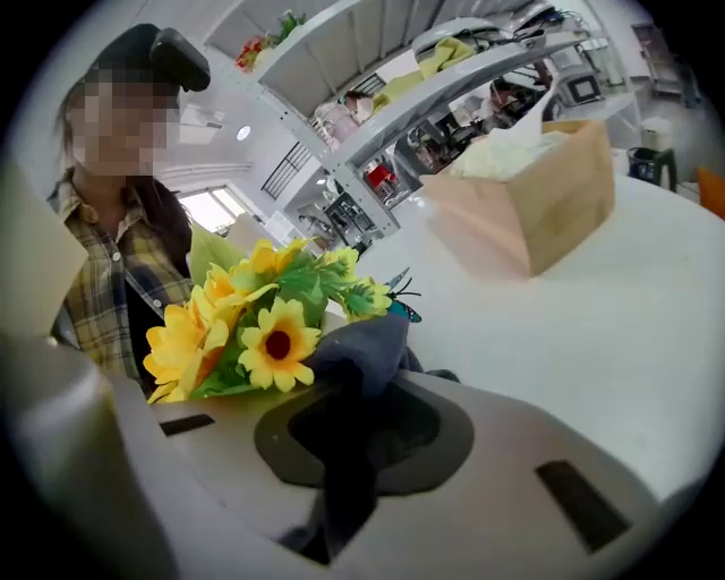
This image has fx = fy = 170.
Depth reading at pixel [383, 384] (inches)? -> About 3.3 inches.
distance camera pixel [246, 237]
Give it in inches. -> Somewhere near 99.7 inches.
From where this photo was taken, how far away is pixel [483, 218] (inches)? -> Around 5.4 inches.
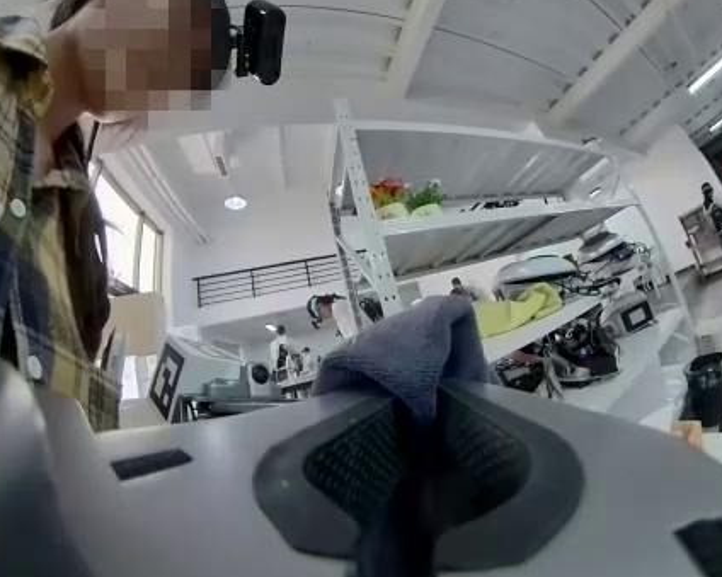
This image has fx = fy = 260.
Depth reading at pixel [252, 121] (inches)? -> About 59.0 inches.
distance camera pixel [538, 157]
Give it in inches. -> Somewhere near 44.8 inches.
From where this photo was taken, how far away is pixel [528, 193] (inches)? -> Around 64.1 inches.
